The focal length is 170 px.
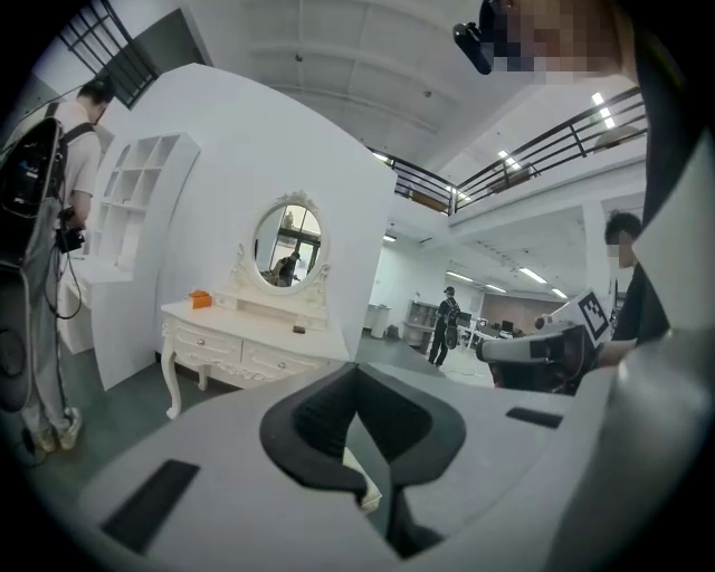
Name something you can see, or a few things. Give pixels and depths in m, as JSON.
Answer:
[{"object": "dressing table", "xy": [239, 334], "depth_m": 0.651}]

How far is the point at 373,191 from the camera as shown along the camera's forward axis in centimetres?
118.6

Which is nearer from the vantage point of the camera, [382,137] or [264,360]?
[264,360]

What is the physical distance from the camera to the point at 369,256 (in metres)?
1.204

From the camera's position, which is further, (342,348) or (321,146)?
(321,146)

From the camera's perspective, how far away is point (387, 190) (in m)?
1.216

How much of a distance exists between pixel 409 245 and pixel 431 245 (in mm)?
628

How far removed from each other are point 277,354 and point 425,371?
276.0cm

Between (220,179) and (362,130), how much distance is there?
214.48 inches

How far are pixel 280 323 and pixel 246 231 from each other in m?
0.655

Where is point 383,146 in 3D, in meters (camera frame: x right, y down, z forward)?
(0.910, -4.735, 4.828)

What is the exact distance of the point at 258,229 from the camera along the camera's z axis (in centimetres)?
102.0

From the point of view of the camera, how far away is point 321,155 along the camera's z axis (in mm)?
1077

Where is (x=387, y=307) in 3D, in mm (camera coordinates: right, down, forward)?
(721, 570, 4019)

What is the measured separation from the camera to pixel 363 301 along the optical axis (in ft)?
3.974

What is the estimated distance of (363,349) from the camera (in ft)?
9.841

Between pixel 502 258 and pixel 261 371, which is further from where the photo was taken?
pixel 502 258

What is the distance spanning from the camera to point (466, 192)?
122.19 inches
